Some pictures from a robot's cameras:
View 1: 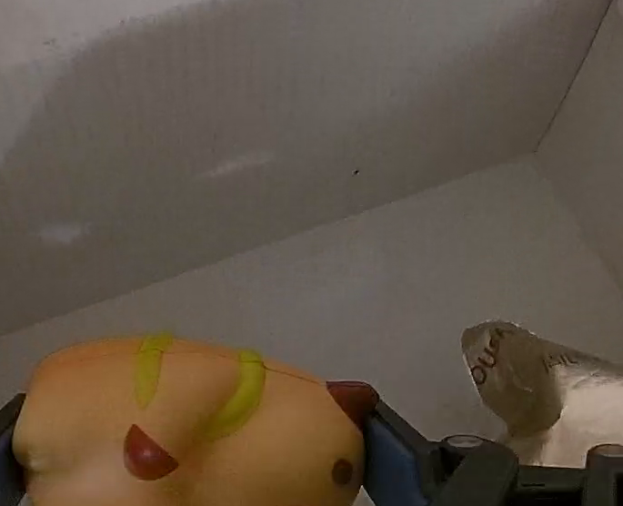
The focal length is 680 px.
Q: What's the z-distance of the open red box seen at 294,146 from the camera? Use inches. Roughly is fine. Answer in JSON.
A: {"value_in": 8}
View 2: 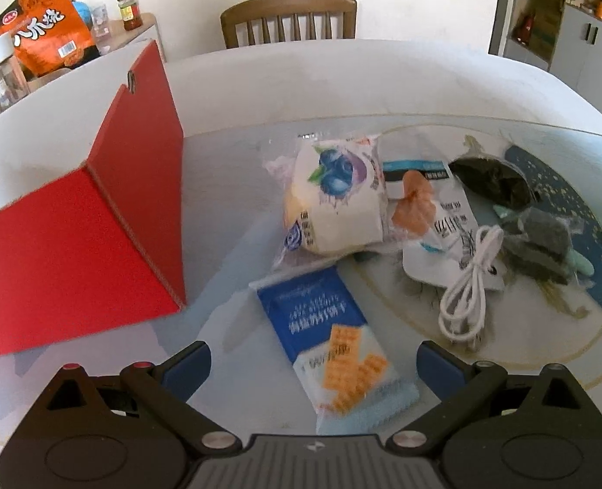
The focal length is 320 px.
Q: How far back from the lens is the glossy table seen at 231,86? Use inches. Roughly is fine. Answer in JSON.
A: {"value_in": 15}
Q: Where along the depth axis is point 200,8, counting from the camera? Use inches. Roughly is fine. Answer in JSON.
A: {"value_in": 34}
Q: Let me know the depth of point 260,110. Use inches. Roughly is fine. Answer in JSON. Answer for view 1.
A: {"value_in": 7}
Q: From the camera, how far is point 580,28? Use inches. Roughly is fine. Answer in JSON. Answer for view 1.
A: {"value_in": 8}
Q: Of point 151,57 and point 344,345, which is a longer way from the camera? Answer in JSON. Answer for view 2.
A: {"value": "point 151,57"}
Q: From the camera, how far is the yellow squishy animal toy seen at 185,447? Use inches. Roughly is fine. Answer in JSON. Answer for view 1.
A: {"value_in": 4}
